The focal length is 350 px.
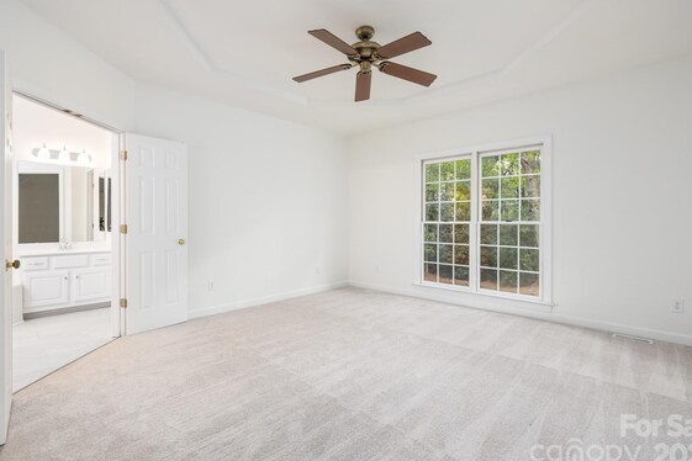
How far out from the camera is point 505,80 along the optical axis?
393 cm

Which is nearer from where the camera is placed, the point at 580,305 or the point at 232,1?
the point at 232,1

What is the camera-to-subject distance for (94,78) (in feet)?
10.9

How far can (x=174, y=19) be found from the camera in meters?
2.88

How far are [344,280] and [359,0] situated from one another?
15.7ft

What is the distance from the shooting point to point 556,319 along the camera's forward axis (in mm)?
4199

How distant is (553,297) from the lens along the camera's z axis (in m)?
4.23

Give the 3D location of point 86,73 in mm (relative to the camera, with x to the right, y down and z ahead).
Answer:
(-2349, -1429, 3215)

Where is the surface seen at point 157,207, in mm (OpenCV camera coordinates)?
(-2144, -262, 4043)

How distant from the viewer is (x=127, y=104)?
387 centimetres

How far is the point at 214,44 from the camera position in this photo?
3.33 metres

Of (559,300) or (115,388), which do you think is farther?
(559,300)

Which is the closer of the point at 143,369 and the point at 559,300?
the point at 143,369

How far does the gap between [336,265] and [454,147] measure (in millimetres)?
2878

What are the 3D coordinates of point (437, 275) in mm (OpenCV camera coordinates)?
(1410, 692, 5413)

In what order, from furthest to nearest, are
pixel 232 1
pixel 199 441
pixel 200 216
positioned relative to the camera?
pixel 200 216, pixel 232 1, pixel 199 441

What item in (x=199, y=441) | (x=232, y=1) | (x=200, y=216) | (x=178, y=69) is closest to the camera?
(x=199, y=441)

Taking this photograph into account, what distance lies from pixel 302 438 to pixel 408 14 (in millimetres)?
3100

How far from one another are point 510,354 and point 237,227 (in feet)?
12.1

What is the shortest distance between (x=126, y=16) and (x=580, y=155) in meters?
4.66

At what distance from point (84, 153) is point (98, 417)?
4.48 meters

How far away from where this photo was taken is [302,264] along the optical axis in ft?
19.2

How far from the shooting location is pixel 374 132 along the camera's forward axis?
6.15 meters
